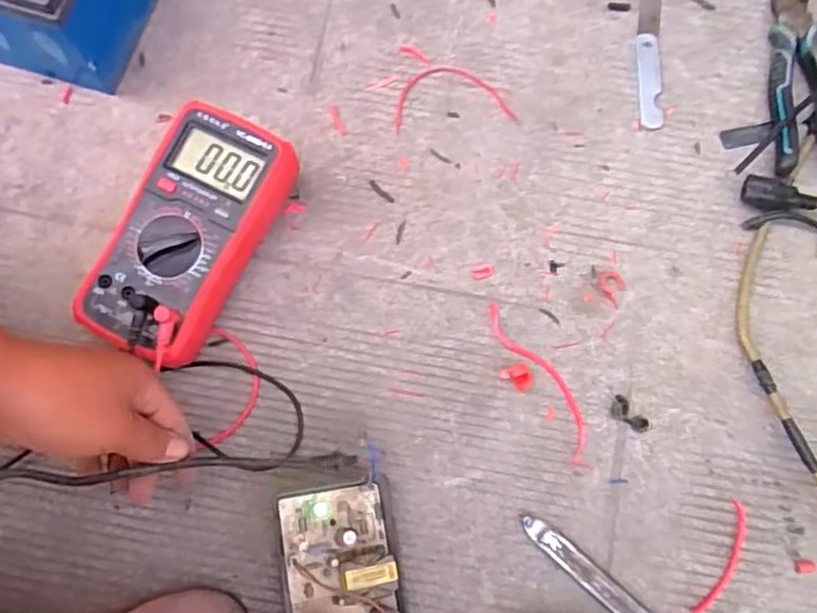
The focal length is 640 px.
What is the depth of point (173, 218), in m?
0.449
